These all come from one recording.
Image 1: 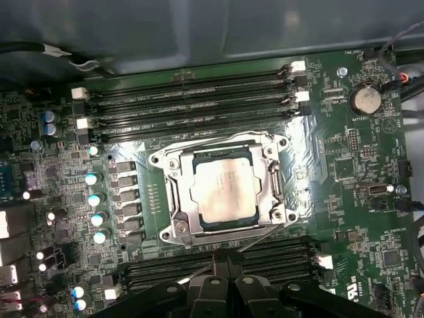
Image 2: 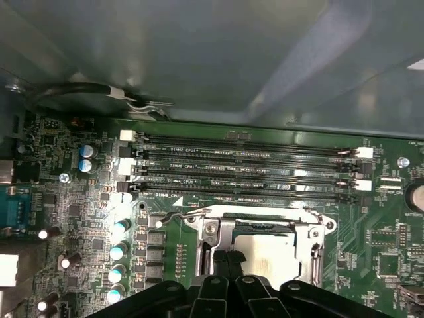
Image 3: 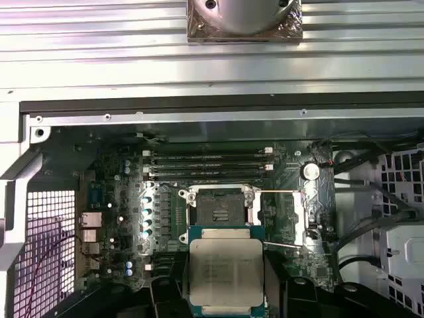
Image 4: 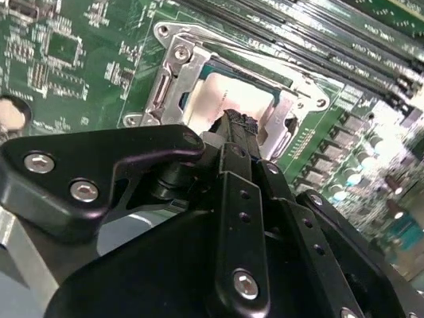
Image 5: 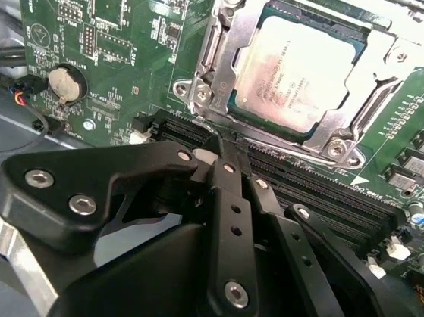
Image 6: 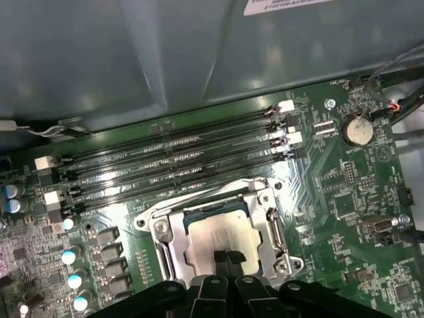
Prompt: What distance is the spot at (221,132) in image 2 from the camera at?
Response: 6.9in

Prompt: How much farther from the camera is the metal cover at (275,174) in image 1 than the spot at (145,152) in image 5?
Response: 3.5in

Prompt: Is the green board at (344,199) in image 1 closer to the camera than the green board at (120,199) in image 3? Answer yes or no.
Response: yes

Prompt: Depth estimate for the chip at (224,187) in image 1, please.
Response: 7.3in

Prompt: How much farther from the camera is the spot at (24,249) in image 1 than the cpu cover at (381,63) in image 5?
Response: 2.4in

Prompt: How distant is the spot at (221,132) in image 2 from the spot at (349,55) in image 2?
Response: 4.2in

